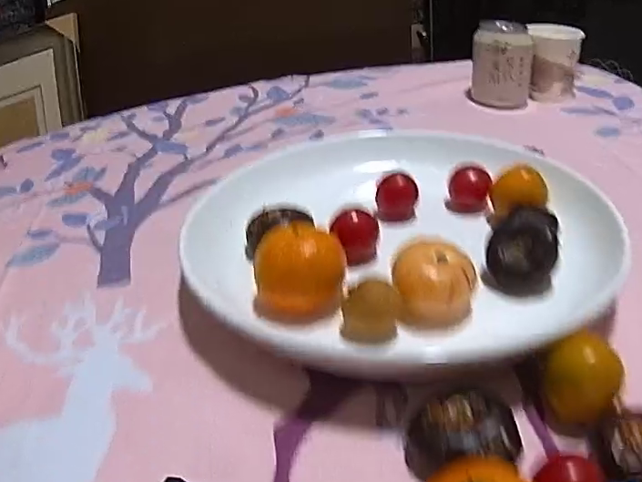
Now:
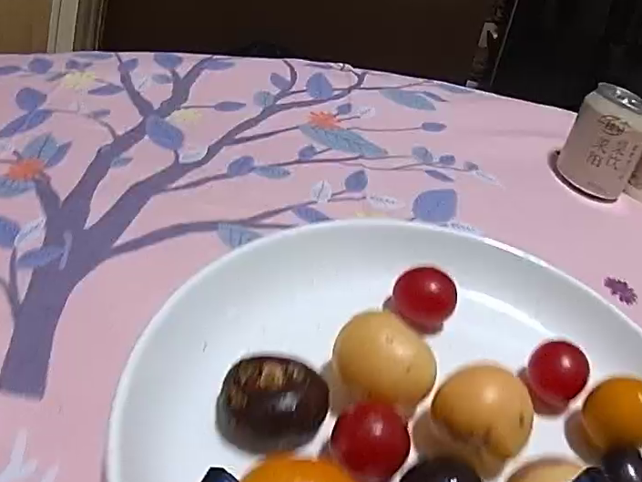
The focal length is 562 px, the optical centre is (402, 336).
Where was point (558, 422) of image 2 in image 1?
[481, 219]
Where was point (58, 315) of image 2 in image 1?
[130, 244]
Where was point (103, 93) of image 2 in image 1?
[117, 138]
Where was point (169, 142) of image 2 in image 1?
[177, 151]
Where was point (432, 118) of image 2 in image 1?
[367, 91]
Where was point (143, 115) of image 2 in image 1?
[152, 142]
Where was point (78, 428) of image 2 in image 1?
[158, 288]
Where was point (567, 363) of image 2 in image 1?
[473, 177]
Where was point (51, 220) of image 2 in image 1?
[109, 206]
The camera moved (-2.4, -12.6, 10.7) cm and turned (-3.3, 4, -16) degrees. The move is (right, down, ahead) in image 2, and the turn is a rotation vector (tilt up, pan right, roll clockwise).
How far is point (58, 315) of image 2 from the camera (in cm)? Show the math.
Same point in image 1: (130, 244)
Lens distortion: too large to triangulate
Depth ≈ 22.6 cm
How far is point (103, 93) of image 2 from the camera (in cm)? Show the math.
Same point in image 1: (117, 138)
Lens distortion: too large to triangulate
Depth ≈ 37.6 cm
